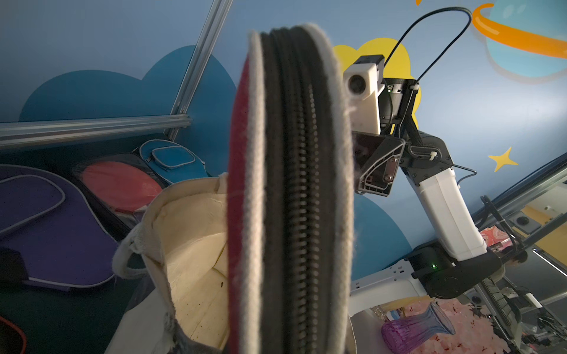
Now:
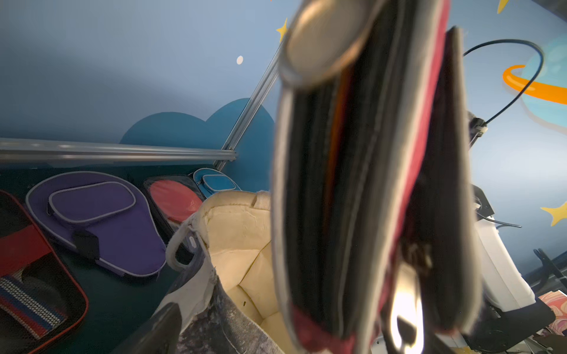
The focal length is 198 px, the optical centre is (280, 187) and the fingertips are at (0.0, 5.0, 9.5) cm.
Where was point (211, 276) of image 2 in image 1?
[166, 324]
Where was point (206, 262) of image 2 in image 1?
[157, 296]
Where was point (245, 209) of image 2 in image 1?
[208, 196]
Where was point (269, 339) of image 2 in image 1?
out of view
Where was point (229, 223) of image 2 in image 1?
[190, 214]
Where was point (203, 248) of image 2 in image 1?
[154, 273]
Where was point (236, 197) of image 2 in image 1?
[193, 187]
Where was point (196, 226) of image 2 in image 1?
[141, 246]
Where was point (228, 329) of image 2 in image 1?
out of view
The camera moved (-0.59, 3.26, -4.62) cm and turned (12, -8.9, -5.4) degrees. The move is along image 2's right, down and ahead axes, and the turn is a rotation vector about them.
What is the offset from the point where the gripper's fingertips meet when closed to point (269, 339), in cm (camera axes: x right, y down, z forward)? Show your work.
In image 1: out of view, so can't triangulate
Depth by eye ~ 17.7 cm
Right of the camera ~ -0.9 cm
Down from the camera ~ 12.6 cm
From the fingertips = (right, down, depth) - fingertips = (-0.9, 12.6, 17.7) - (0.0, 5.0, 9.5) = (-0.9, 7.6, 8.2) cm
If I closed now, would that point be between the fingertips? no
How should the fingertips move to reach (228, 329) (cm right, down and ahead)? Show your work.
In image 1: out of view, so can't triangulate
Depth by eye ~ 17.1 cm
Right of the camera ~ -4.5 cm
Down from the camera ~ 11.4 cm
From the fingertips = (right, down, depth) - fingertips = (-4.5, 11.4, 17.1) - (0.0, 5.0, 9.5) = (-4.5, 6.4, 7.6) cm
If I closed now, would that point be between the fingertips? no
